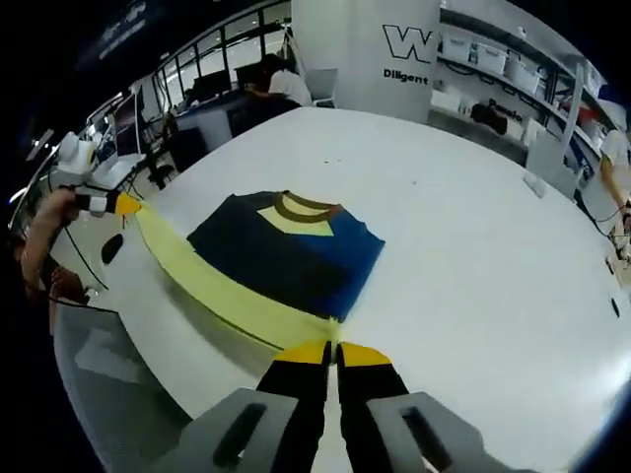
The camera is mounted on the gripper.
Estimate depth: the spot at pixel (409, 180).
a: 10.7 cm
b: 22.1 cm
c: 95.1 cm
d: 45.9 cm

d: 45.9 cm

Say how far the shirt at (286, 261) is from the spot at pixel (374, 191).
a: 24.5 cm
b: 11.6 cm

a: 24.5 cm

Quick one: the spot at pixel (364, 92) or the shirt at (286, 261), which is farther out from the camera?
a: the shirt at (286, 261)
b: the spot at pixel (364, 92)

b: the spot at pixel (364, 92)

